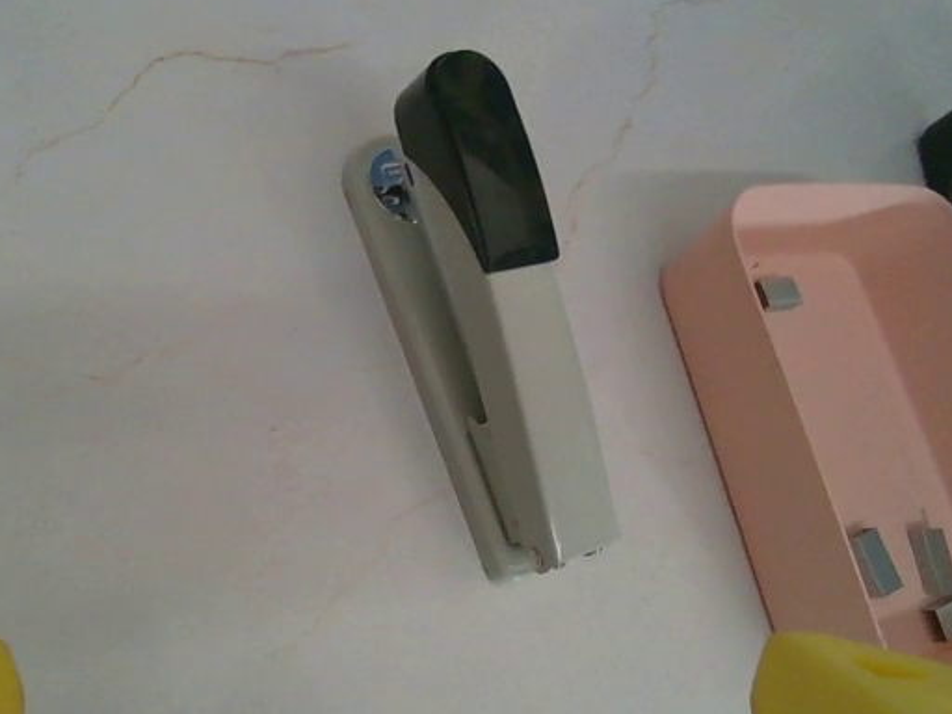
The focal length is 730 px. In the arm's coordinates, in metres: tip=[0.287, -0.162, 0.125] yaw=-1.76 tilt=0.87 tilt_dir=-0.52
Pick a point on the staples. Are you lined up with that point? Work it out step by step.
Staples: pixel (876, 564)
Spot straight below the gripper: (232, 673)
Offset right in the picture ≈ 0.233 m
Offset up in the picture ≈ 0.036 m
Picture right, in the arm's axes = (cos(yaw), sin(yaw)) = (cos(-1.76), sin(-1.76)) = (-0.188, -0.982)
Picture up, in the arm's axes = (-sin(yaw), cos(yaw)) = (0.982, -0.188)
Move = offset right * picture right + offset up * picture up = 0.233 * (-0.188, -0.982) + 0.036 * (0.982, -0.188) = (-0.008, -0.236) m
New position = tip + move = (0.287, -0.162) + (-0.008, -0.236) = (0.279, -0.398) m
Distance to move = sqrt((-0.008)^2 + (-0.236)^2) = 0.236 m
Lined up (within 0.02 m)? 0.236 >= 0.02, so no
